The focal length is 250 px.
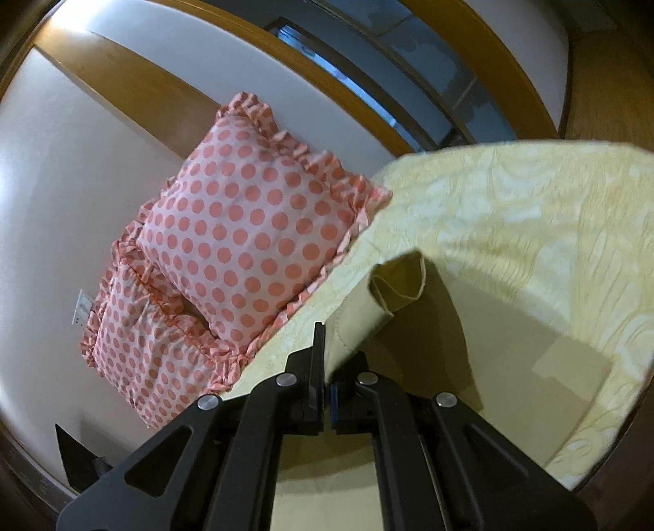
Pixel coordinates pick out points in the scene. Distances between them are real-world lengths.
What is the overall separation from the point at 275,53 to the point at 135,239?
0.612 m

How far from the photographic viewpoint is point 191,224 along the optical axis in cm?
41.9

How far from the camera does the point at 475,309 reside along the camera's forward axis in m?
0.146

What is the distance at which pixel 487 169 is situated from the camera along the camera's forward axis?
21.6 cm

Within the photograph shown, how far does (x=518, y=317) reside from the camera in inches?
4.51

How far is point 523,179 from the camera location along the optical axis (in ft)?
0.536

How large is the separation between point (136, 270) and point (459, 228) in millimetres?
672

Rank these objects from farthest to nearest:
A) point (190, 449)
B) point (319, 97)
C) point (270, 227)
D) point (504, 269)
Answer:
1. point (319, 97)
2. point (270, 227)
3. point (504, 269)
4. point (190, 449)

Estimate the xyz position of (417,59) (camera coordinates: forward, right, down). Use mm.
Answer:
(835, 426, -976)

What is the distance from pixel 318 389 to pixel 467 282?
0.140 metres

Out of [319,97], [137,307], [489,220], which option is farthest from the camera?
[319,97]

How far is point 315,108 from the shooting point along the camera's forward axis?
551mm

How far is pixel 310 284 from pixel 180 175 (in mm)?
362

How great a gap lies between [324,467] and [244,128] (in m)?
0.531

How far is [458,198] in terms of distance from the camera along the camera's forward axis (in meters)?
0.237

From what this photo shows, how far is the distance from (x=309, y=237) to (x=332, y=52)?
1.954m

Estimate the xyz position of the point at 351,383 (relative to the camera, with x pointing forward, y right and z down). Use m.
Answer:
(0.083, 0.009, 0.042)

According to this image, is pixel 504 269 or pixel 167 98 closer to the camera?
pixel 504 269

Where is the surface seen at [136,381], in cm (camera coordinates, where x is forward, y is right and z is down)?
(48.6, -51.8, 31.5)

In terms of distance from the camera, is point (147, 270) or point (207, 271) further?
point (147, 270)

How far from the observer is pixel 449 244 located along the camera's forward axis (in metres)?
0.205

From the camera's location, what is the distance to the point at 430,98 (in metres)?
0.919

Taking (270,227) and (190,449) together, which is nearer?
(190,449)
